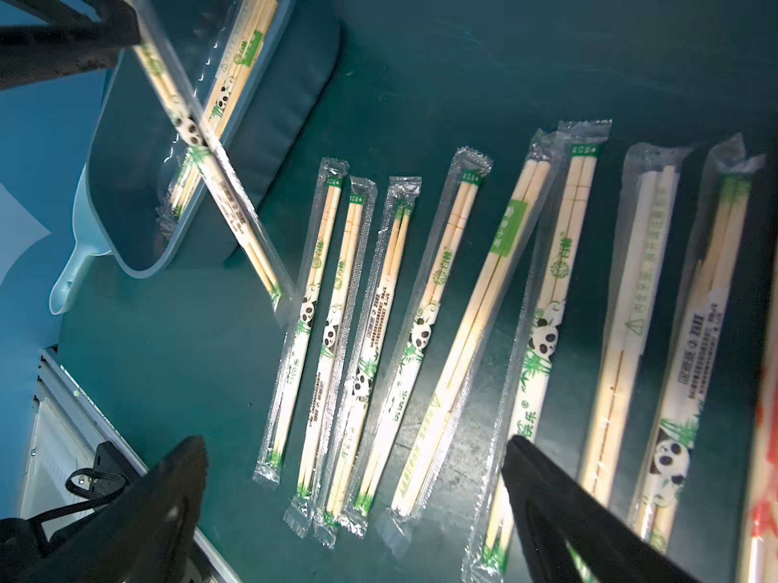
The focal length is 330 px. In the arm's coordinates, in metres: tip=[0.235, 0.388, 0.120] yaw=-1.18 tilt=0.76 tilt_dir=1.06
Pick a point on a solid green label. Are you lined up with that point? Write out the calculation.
Solid green label: pixel (514, 213)
Where the gripper would land if lowered straight down: (444, 395)
Gap right in the image ≈ 0.040 m
Gap up in the image ≈ 0.092 m
Image right, in the arm's axes = (cos(yaw), sin(yaw)) = (cos(-1.18), sin(-1.18)) = (0.381, -0.925)
Image up, in the arm's axes = (-sin(yaw), cos(yaw)) = (0.925, 0.381)
Move = gap right × image right + gap up × image up = 0.040 × (0.381, -0.925) + 0.092 × (0.925, 0.381) = (0.100, -0.002) m
Target = tip + move = (0.235, 0.388) + (0.100, -0.002) = (0.335, 0.386) m
Distance to move = √(0.100² + (-0.002)²) = 0.100 m
Lined up (within 0.02 m)? 0.100 ≥ 0.02, so no
